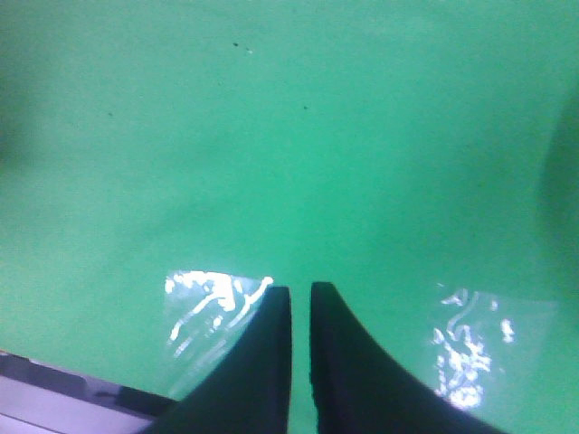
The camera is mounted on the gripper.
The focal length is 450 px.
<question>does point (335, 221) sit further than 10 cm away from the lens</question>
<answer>yes</answer>
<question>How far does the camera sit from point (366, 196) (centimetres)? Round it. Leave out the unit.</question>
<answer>23</answer>
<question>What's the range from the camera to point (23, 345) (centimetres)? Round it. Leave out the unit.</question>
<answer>26</answer>
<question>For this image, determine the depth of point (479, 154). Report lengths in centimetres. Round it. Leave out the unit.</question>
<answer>22</answer>
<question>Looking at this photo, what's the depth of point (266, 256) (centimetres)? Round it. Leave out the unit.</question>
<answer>24</answer>
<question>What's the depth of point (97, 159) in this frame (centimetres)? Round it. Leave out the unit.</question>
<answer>24</answer>
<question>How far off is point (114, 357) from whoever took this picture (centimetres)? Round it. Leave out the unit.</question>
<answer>25</answer>
